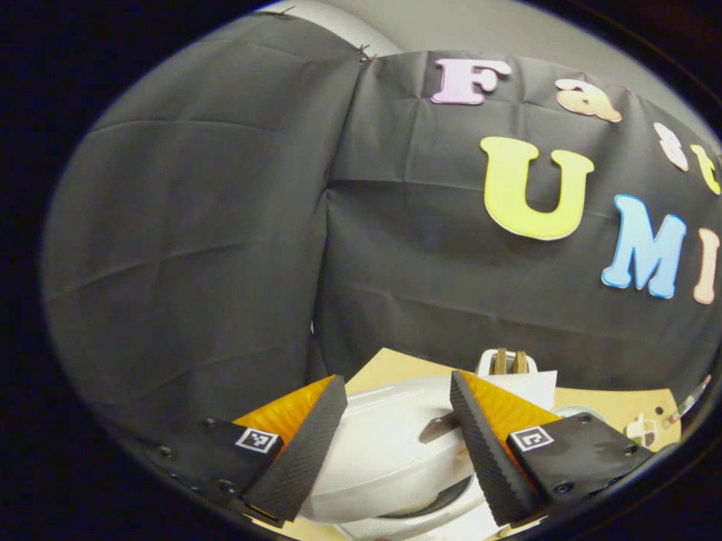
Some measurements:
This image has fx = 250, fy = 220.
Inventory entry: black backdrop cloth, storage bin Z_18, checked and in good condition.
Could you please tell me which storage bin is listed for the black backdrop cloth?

Storage bin Z_18

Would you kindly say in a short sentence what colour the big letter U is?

The letter U is yellow.

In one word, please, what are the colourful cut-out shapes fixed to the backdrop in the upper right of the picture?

Letters

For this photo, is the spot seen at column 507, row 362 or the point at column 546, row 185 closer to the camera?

spot seen at column 507, row 362

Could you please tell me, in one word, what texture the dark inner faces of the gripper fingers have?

Ridged

